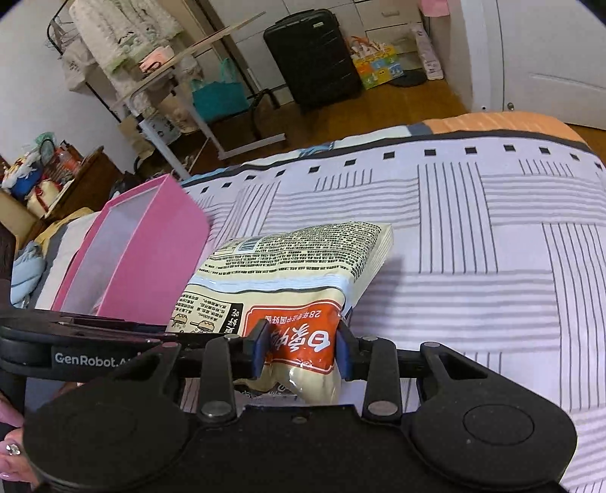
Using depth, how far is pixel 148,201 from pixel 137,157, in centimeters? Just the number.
162.4
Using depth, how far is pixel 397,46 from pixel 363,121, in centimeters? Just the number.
56.4
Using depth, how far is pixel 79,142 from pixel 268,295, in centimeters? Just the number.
180.4
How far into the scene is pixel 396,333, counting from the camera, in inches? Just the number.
8.2
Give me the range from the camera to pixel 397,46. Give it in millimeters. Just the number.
1090
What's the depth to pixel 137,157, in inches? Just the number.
63.0
